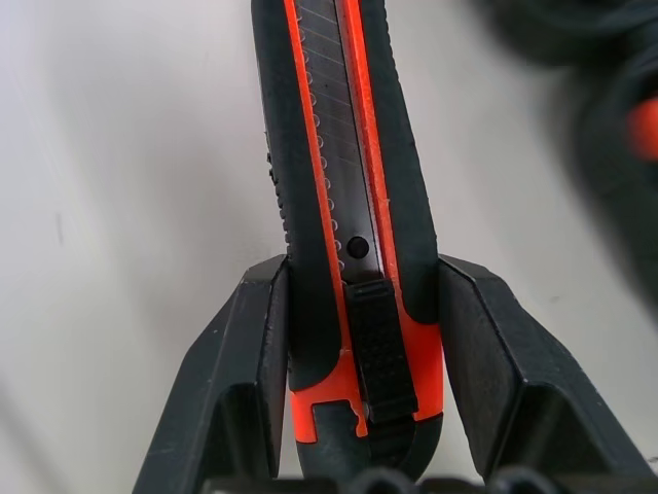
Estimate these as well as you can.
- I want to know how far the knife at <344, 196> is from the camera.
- roughly 0.090m
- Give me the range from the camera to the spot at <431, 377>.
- roughly 0.091m
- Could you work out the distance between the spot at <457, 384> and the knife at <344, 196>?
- roughly 0.046m
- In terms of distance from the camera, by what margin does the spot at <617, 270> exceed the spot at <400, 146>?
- roughly 0.043m
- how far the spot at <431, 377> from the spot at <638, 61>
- roughly 0.124m
